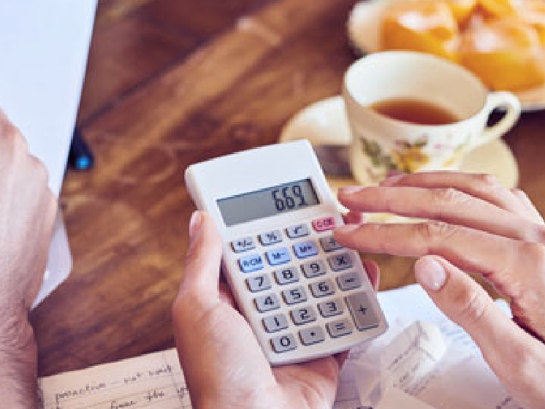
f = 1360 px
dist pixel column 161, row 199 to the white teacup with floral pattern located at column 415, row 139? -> About 15.4 cm.
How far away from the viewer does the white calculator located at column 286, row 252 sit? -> About 70.5 cm.
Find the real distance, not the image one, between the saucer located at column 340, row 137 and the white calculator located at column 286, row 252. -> About 16.3 cm.
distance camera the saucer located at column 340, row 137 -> About 84.5 cm.
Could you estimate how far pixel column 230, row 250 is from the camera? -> About 70.1 cm.
